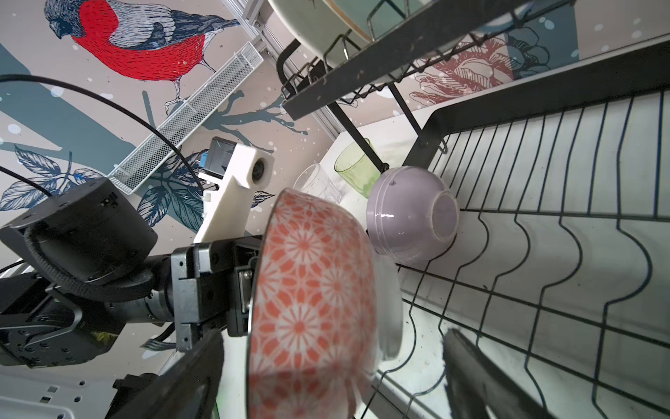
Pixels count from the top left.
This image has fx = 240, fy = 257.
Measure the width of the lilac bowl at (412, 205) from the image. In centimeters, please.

10.1 centimeters or so.

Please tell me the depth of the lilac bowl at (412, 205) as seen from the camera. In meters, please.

The lilac bowl at (412, 205) sits about 0.240 meters away.

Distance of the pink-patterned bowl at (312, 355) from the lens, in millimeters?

Roughly 75 millimeters from the viewpoint.

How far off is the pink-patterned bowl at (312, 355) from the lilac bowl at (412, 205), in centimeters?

Estimated: 19.3 centimeters.

